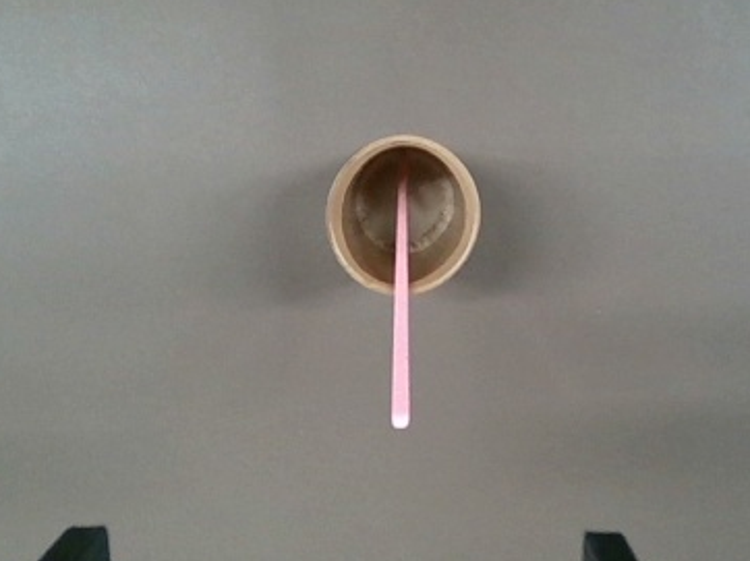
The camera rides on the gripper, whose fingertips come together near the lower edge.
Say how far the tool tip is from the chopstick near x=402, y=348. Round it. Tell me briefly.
Roughly 22 centimetres.

